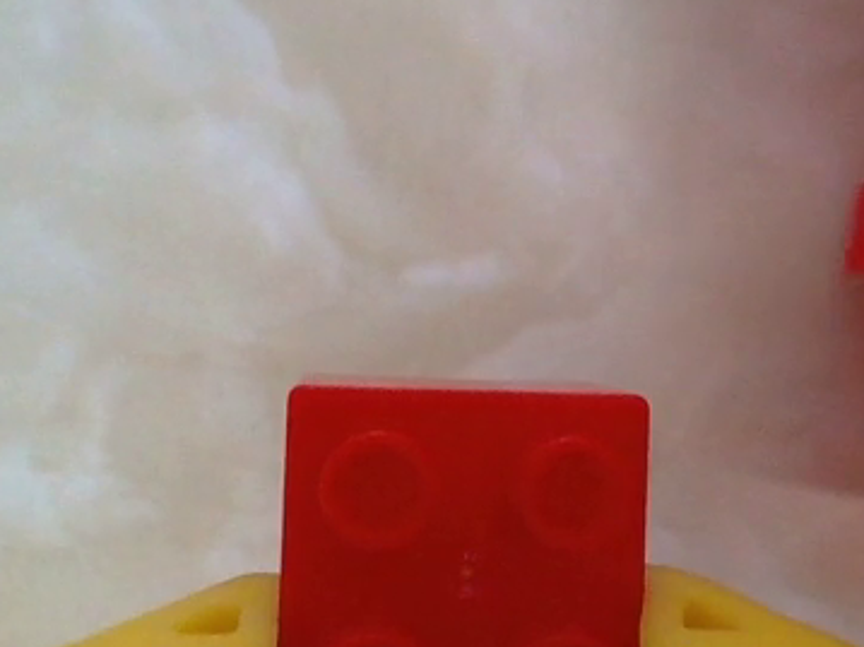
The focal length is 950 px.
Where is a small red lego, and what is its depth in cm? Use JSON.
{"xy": [463, 520], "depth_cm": 7.4}
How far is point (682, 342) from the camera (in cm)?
14.1
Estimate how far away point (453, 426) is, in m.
0.075
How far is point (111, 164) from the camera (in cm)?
13.4
